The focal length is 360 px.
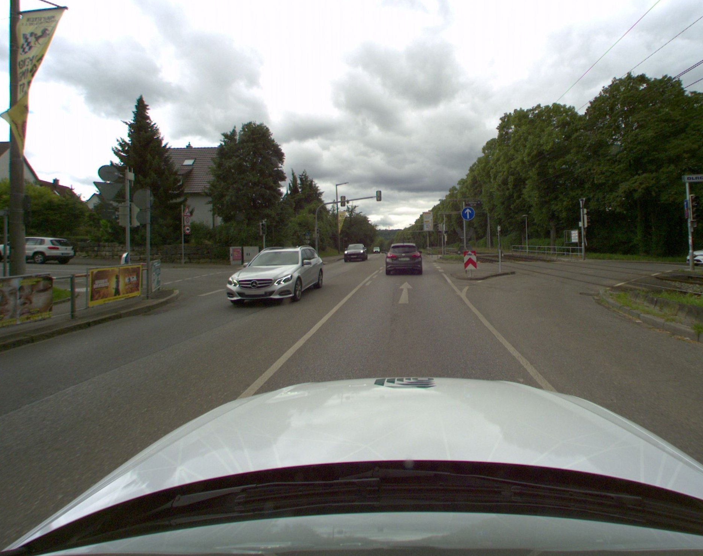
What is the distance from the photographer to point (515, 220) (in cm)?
3923

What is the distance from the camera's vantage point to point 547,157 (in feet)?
94.0

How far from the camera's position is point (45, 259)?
25108mm

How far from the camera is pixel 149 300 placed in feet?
37.6

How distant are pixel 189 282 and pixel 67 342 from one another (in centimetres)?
991

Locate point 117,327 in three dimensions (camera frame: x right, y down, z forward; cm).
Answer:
(-477, 95, 842)

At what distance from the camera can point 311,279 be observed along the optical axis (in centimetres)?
1193

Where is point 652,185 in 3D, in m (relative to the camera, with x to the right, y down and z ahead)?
(20.66, -6.14, 21.95)

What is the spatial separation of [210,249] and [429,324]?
26.6 m

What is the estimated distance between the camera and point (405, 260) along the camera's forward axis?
53.2 ft

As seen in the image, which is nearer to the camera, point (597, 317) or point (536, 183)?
point (597, 317)

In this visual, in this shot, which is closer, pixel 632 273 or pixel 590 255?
pixel 632 273

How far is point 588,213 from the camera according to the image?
1117 inches

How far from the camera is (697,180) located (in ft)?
46.4

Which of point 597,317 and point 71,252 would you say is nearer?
point 597,317

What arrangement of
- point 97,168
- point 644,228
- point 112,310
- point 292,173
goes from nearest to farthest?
point 112,310 → point 97,168 → point 644,228 → point 292,173

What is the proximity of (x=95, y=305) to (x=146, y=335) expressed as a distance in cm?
304

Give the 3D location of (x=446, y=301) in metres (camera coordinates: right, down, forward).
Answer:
(2.46, 0.58, 9.19)

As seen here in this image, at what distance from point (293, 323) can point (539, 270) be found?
47.2 feet

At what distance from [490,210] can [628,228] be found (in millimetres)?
20378

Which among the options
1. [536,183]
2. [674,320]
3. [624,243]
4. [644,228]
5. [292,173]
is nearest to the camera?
[674,320]

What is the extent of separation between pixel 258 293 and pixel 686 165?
28.5 m

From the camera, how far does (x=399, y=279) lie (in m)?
14.7
